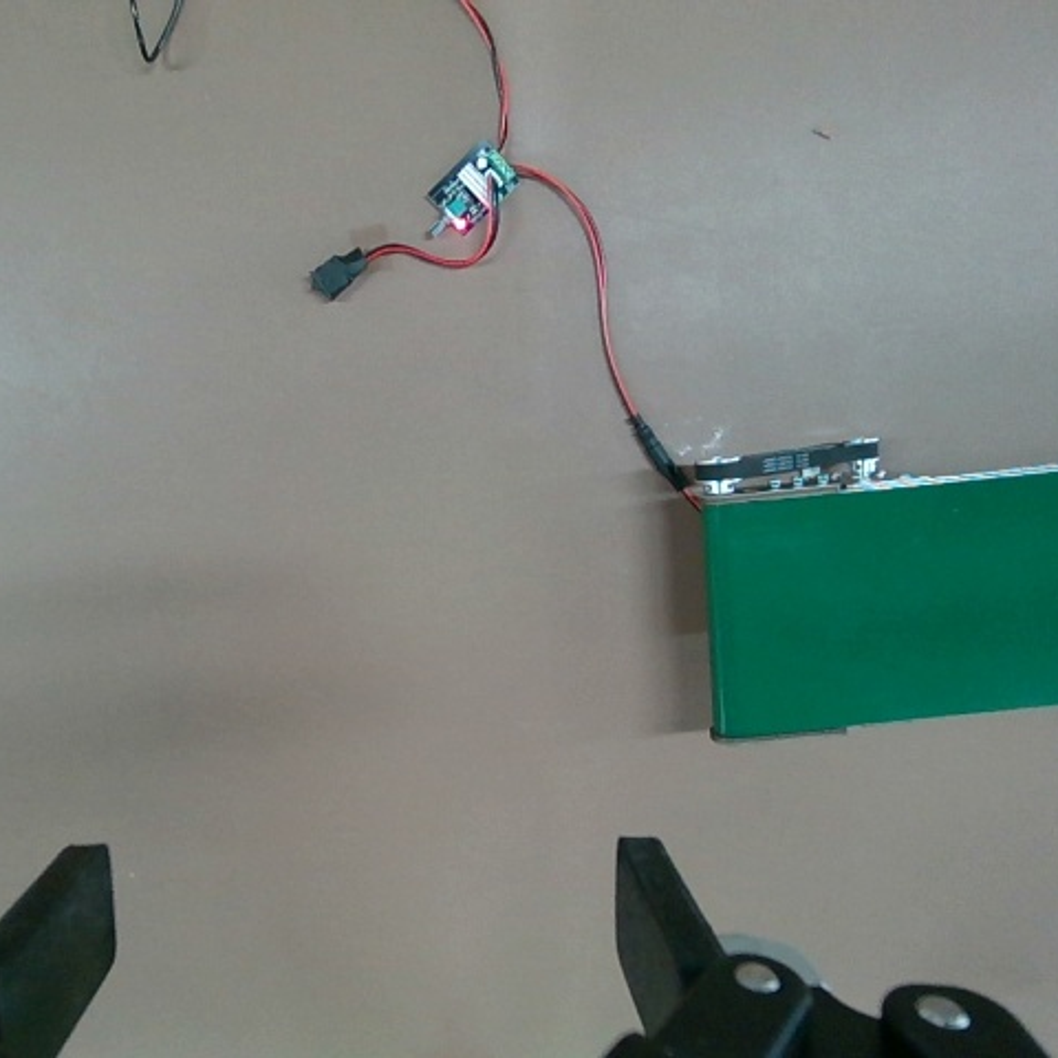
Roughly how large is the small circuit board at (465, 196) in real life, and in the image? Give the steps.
Physical size ~ 6.4 cm
Opposite edges: (430, 231), (504, 158)
Size in the image = sqrt((504 - 430)**2 + (231 - 158)**2) = 104 px
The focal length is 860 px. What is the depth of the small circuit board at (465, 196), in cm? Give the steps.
Depth = focal length * physical size / size in the image = 860 * 6.4 / 104 = 52.9 cm
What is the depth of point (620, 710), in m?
0.61
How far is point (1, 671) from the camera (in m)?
0.61
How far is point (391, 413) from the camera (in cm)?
57.6
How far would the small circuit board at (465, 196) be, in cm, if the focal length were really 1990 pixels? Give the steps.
Depth = focal length * physical size / size in the image = 1990 * 6.4 / 104 = 122.5 cm
